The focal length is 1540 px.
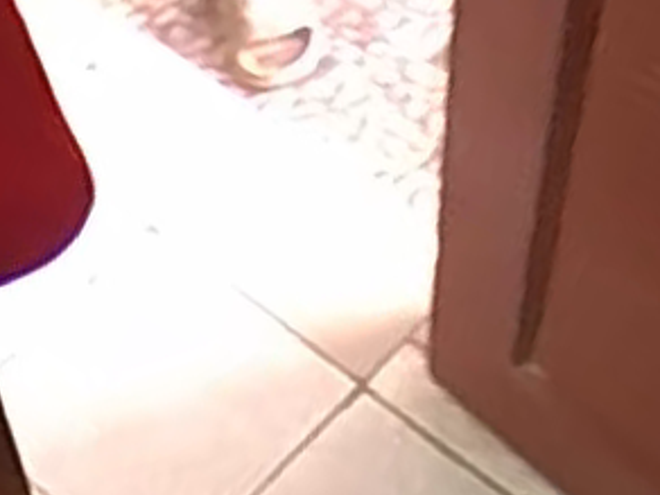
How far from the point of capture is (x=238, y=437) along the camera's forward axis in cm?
153.1

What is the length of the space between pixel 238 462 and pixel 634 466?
1.353 feet

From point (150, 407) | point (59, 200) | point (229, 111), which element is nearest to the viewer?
point (59, 200)

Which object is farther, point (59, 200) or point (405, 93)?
point (405, 93)

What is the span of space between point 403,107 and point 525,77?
729mm

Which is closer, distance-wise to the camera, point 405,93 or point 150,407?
point 150,407

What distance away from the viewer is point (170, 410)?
1.54 m

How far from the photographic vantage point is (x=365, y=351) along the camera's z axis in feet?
5.18

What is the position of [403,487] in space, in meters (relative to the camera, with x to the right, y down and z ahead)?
(0.071, 0.232, 1.498)

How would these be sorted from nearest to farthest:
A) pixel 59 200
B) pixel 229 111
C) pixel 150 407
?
1. pixel 59 200
2. pixel 150 407
3. pixel 229 111

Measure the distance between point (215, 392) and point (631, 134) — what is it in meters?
0.67

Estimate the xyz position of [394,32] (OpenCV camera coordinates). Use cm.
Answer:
(7.7, -25.9, 186.5)

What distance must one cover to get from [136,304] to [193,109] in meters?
0.28

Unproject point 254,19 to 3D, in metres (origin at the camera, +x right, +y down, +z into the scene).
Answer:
(-0.091, -0.274, 1.851)

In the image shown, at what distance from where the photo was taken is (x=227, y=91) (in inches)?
70.65

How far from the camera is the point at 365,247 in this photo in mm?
1677

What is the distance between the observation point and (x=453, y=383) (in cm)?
153.8

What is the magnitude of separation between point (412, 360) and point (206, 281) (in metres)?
0.23

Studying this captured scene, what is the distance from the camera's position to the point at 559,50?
1.02m

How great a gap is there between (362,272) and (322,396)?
157 millimetres

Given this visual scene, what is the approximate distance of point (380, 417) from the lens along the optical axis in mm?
1538

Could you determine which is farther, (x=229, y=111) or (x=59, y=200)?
(x=229, y=111)

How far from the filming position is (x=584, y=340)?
121.6 cm
